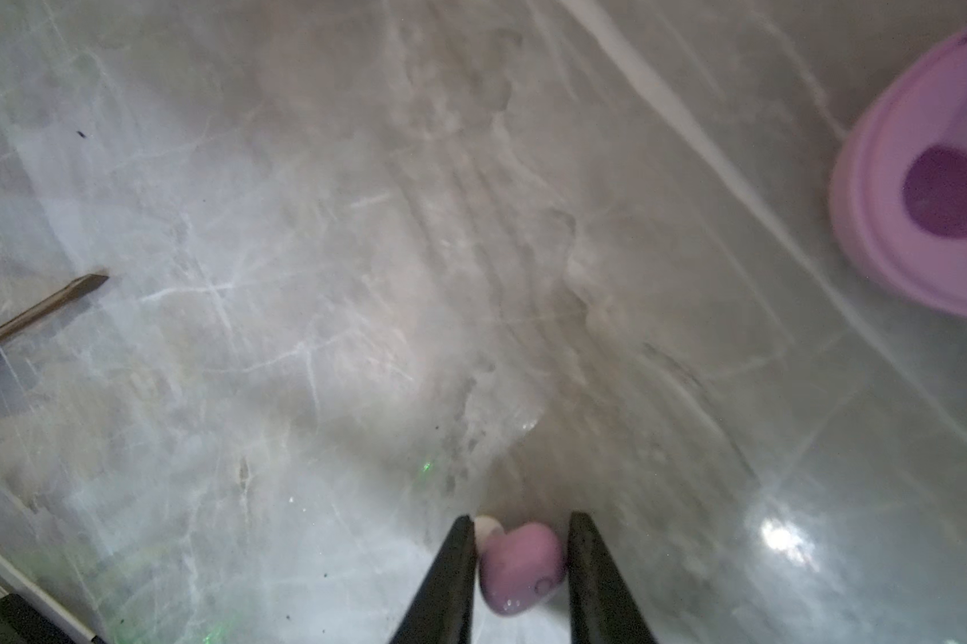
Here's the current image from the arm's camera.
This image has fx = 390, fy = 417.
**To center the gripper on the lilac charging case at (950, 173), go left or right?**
right

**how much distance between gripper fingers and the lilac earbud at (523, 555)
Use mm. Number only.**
6

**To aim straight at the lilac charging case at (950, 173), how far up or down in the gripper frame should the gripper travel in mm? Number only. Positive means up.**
79

